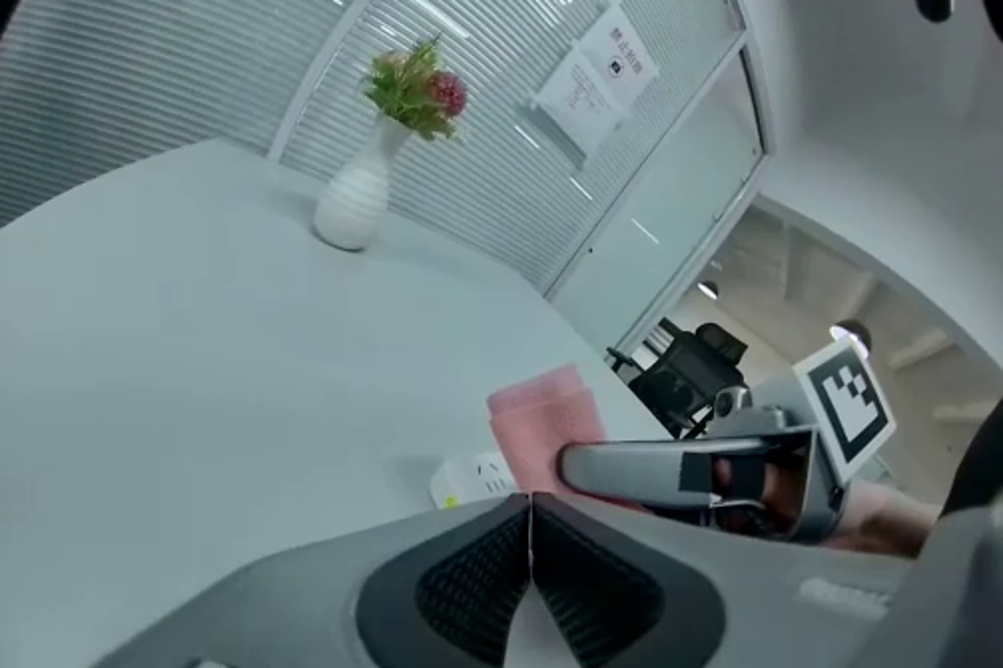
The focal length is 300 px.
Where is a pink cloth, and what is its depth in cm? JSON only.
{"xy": [547, 413], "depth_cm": 16.5}
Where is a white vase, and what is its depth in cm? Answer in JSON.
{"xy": [351, 204], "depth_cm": 36.2}
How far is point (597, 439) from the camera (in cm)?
16.6
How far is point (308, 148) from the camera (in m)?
0.565
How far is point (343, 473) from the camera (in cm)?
16.1
